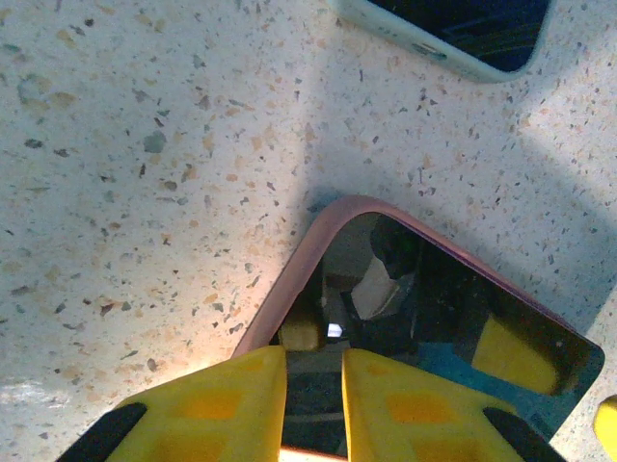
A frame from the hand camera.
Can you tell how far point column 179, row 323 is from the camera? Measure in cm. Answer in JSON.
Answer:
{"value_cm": 9.4}
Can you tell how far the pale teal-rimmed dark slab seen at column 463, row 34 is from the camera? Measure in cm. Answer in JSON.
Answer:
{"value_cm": 9.9}
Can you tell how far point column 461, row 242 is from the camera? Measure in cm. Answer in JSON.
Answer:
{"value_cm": 12.9}
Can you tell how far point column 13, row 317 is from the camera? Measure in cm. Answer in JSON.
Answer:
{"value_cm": 7.9}
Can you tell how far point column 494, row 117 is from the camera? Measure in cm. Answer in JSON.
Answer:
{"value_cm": 12.3}
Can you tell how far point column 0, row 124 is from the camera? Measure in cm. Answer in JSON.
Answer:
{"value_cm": 7.1}
